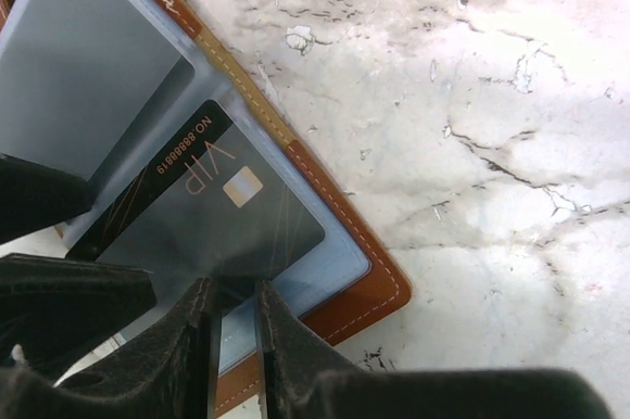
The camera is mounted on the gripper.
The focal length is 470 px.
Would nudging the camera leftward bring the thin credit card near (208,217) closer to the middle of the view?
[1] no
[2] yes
[2]
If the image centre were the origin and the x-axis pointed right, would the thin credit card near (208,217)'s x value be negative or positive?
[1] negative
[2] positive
[1]
